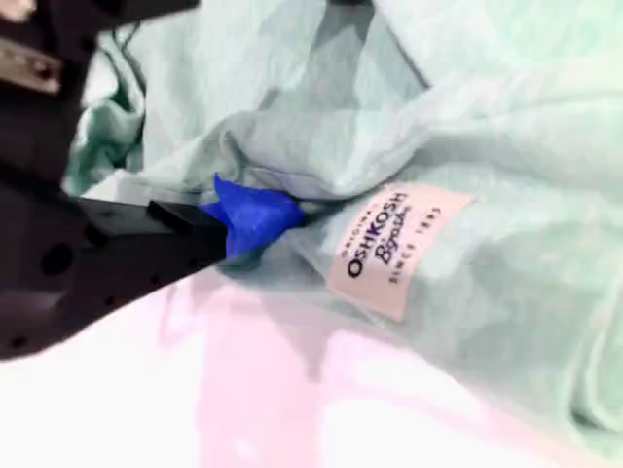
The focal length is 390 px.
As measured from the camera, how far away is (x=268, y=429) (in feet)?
0.368

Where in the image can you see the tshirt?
(487,117)

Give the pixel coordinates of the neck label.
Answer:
(394, 249)

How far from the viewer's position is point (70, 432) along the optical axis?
216mm

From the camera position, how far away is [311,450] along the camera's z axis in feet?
0.333

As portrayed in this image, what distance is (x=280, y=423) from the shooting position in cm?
10.8

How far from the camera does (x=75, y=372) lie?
209 millimetres

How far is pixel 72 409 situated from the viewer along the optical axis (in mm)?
213

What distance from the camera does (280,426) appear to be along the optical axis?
10.9cm
